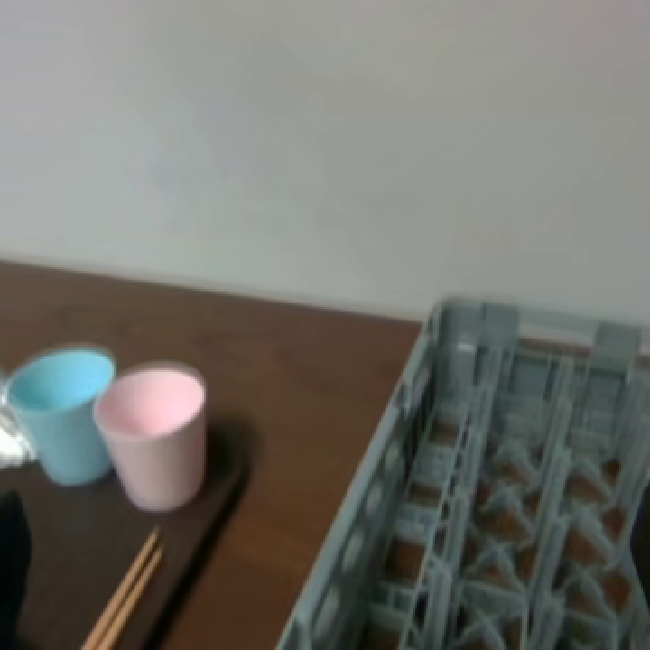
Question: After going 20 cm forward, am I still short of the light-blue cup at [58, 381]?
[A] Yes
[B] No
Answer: A

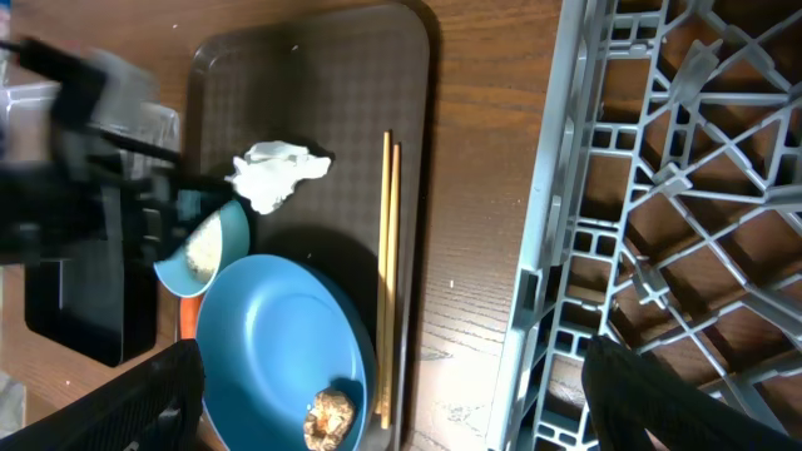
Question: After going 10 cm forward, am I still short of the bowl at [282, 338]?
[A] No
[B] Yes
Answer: B

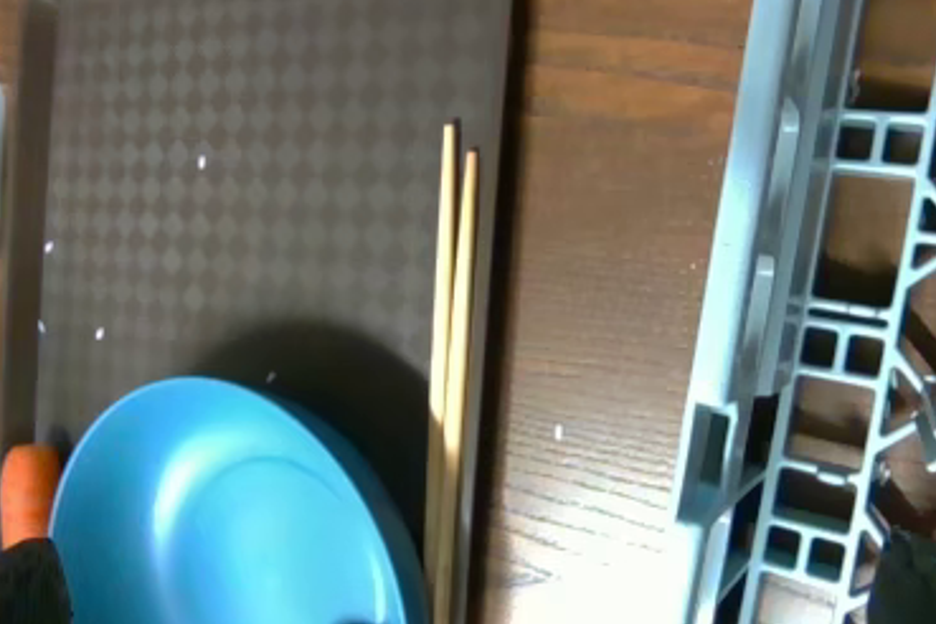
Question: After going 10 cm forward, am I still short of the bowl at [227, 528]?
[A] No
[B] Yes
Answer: B

